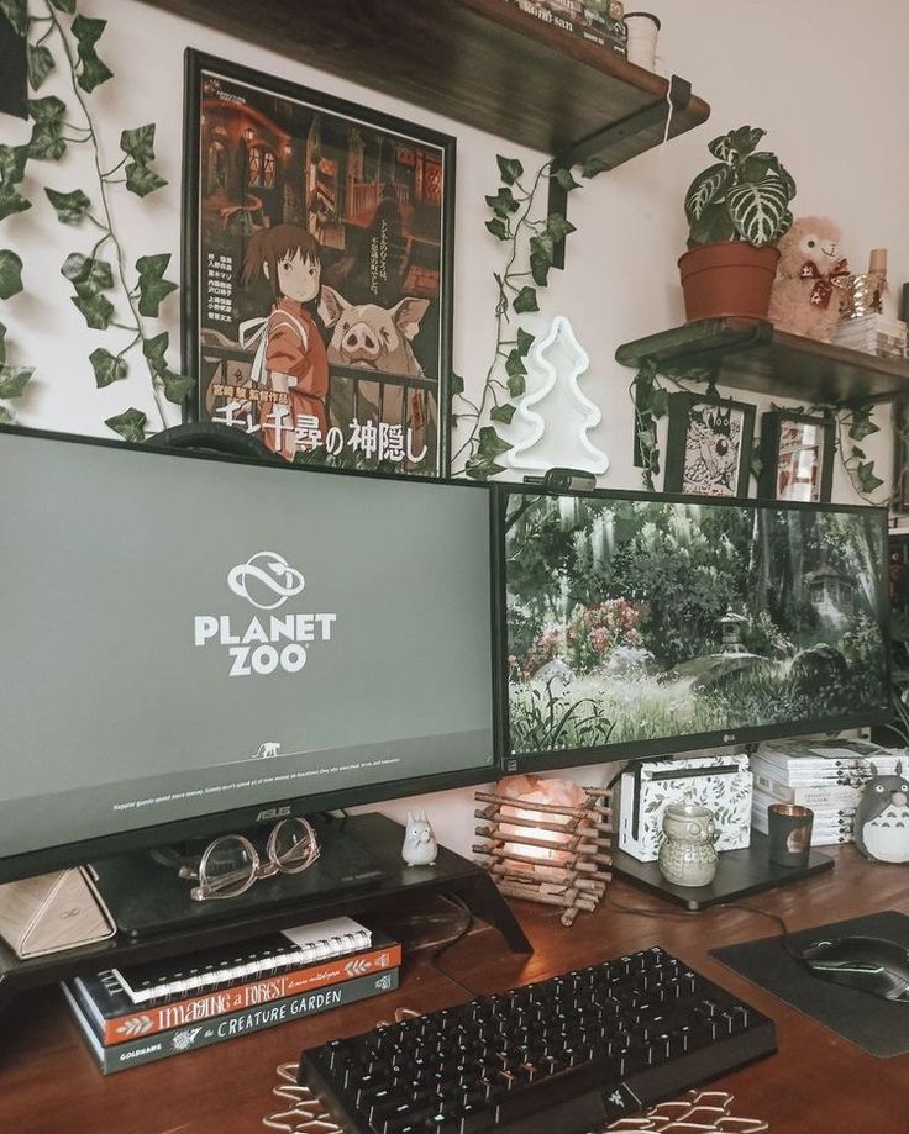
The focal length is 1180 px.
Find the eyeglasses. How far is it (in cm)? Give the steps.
Position in the image: (247, 861)
Edges: (182, 877), (315, 837)
Size in the image = √((315 - 182)² + (877 - 837)²) = 139 px
True size ≈ 12.8 cm
Distance from the camera = focal length · true size / size in the image = 1180 · 12.8 / 139 = 108.7 cm
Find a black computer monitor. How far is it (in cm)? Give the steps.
Position in the image: (684, 623)
Edges: (499, 634), (884, 612)
Size in the image = √((884 - 499)² + (634 - 612)²) = 386 px
True size ≈ 47.4 cm
Distance from the camera = focal length · true size / size in the image = 1180 · 47.4 / 386 = 144.9 cm
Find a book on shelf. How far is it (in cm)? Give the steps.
Position in the image: (226, 1023)
Edges: (90, 1050), (397, 986)
Size in the image = √((397 - 90)² + (1050 - 986)²) = 314 px
True size ≈ 26.8 cm
Distance from the camera = focal length · true size / size in the image = 1180 · 26.8 / 314 = 100.7 cm
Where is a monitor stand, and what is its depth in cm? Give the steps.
Position in the image: (726, 880)
Edges: (615, 875), (833, 868)
Size in the image = √((833 - 615)² + (875 - 868)²) = 218 px
True size ≈ 25.5 cm
Distance from the camera = focal length · true size / size in the image = 1180 · 25.5 / 218 = 138.0 cm
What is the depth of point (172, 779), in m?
1.047
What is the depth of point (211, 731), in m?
1.071
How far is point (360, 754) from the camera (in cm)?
116.6
